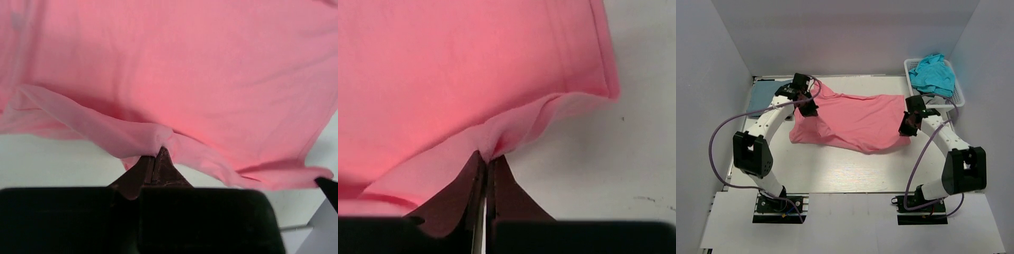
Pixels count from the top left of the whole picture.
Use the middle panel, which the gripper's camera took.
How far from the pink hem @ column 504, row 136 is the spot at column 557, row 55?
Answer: 7.3 cm
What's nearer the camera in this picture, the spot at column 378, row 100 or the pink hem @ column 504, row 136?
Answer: the pink hem @ column 504, row 136
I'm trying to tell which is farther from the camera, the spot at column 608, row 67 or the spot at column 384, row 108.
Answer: the spot at column 384, row 108
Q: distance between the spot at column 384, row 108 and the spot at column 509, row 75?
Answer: 9.4 cm
